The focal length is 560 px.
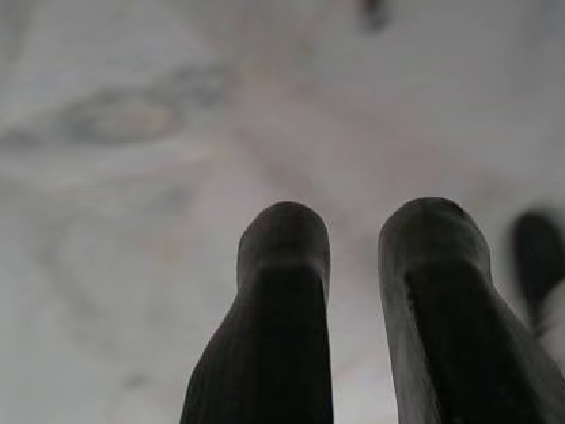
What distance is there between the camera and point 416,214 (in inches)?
3.61

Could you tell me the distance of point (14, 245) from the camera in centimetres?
80.4

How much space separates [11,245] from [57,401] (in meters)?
0.226

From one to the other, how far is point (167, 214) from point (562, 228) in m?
0.452

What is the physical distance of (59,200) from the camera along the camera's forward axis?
777mm

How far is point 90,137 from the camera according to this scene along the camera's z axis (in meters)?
0.759

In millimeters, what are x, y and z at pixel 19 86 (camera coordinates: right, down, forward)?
(-371, -178, 811)

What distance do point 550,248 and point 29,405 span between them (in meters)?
0.714

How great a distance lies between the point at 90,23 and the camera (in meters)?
0.780

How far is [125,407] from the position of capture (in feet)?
2.477

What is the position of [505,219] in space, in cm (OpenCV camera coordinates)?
(23.2, 0.8, 56.8)

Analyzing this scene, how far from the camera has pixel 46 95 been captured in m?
0.794

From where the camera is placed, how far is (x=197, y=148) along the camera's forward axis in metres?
0.681

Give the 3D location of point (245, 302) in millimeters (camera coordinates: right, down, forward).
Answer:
(-5, 12, 74)

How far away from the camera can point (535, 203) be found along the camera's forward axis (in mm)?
558

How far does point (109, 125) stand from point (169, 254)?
19.1cm
